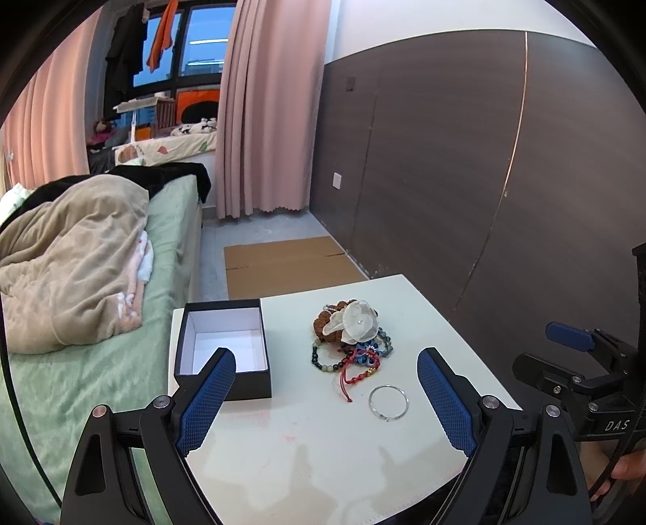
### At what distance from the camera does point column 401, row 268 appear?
I'd estimate 101.2 centimetres.

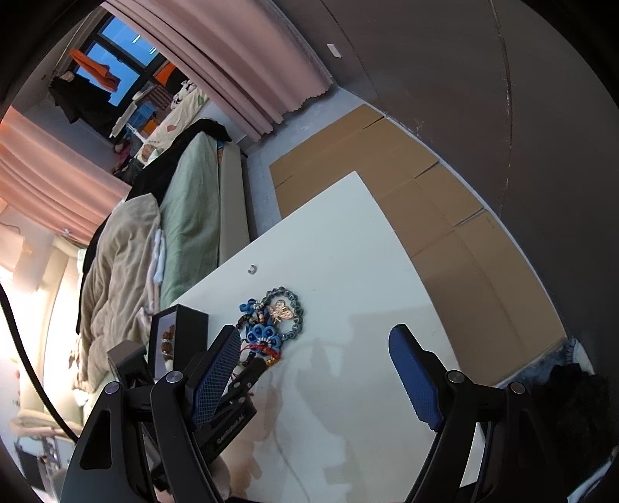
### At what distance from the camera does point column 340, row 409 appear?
I'd estimate 19.3 centimetres.

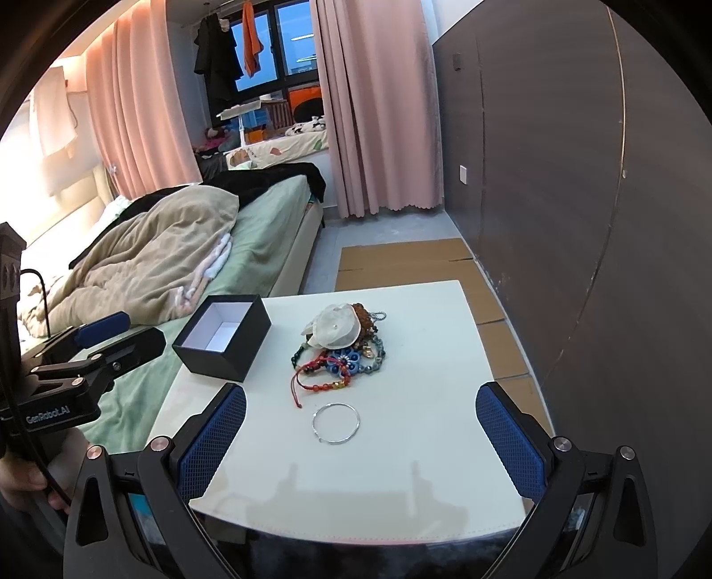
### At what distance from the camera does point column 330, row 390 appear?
I'd estimate 31.0 centimetres.

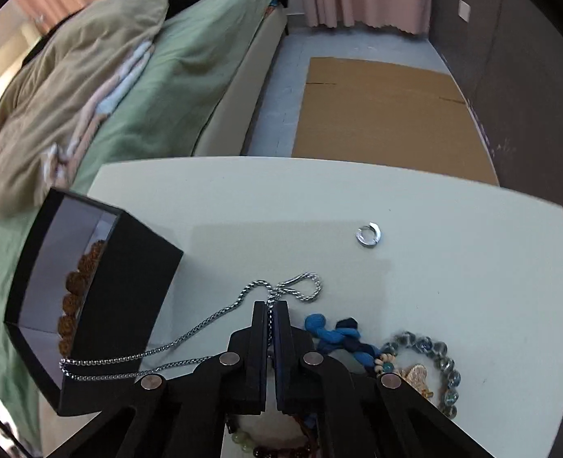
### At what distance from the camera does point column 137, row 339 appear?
I'd estimate 12.3 centimetres.

